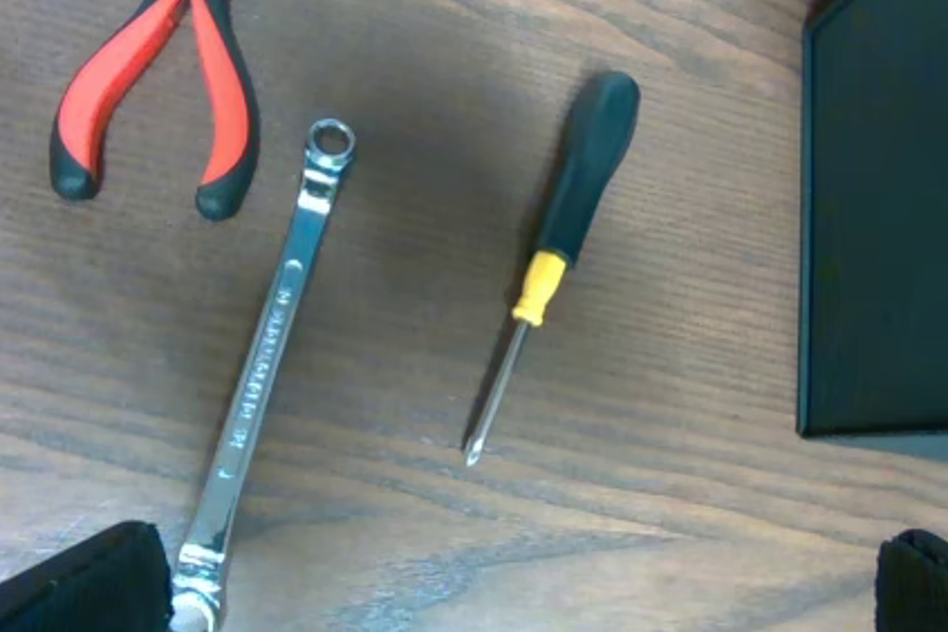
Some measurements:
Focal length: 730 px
If rows were numbered upward starting from the bottom edge, which of the pliers near column 108, row 75 or the silver wrench near column 198, row 577 would be in a lower-numbered row? -> the silver wrench
Turn the photo upside down with a half-turn. Is the silver wrench near column 198, row 577 then to the left or right of the screwdriver near column 601, row 119? -> right
If paint floods the photo upward from the bottom, does the screwdriver near column 601, row 119 stay clear of it longer than the silver wrench near column 198, row 577? -> yes
Which side of the silver wrench near column 198, row 577 would I tap, left or right as seen in the image, to move it farther from the screwdriver near column 601, row 119? -> right
Seen through the front of a slide of this image, which side holds the pliers near column 108, row 75, right or left? -> left
